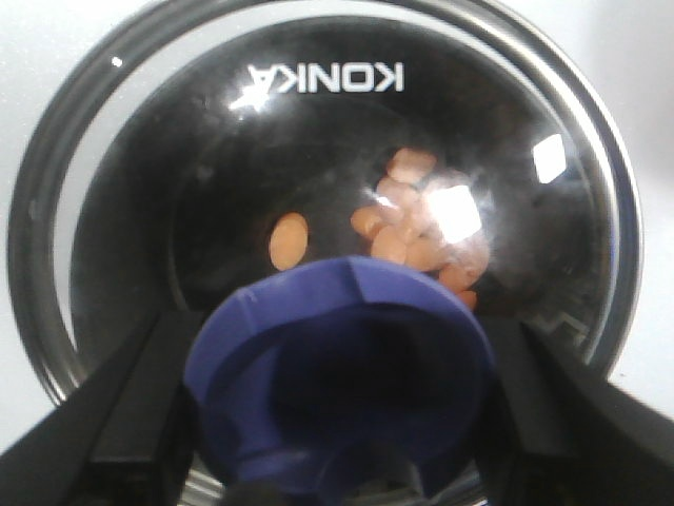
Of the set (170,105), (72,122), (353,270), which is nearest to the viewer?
(353,270)

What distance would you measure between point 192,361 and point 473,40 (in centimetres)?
13.9

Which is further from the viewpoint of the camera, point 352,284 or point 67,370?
point 67,370

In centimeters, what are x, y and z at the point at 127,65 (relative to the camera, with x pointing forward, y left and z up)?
(17.7, 7.1, 5.6)

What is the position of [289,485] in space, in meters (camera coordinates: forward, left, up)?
(0.086, 0.008, -0.042)

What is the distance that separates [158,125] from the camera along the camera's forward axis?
19.1 centimetres

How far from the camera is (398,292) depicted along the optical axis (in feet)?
0.270

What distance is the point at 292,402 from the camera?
89 millimetres

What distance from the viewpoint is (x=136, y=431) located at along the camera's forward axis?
75 mm

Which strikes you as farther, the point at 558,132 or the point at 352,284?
the point at 558,132

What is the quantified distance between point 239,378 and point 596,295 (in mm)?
138

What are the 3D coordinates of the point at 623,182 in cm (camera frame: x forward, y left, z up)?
(16.9, -9.3, 1.5)

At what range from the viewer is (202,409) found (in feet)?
0.279

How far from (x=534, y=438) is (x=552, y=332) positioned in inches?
4.62

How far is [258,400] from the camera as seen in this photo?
87 millimetres

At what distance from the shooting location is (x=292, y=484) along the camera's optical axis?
0.282 feet

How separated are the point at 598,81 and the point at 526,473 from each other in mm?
241

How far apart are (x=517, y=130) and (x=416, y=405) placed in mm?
119

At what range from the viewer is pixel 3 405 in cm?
25.1

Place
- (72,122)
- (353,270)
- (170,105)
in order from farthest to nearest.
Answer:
(170,105) > (72,122) > (353,270)

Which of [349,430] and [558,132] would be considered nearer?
[349,430]

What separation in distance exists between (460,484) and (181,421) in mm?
121

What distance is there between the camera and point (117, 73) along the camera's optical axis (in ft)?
0.570
